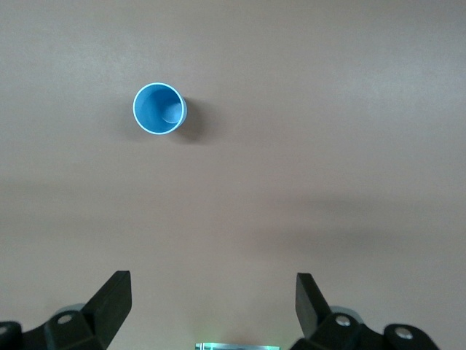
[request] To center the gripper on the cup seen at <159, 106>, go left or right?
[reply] Left
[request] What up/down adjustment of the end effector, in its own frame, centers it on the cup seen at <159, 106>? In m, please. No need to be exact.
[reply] Up by 0.15m
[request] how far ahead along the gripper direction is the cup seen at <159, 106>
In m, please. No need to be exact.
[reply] 0.37m
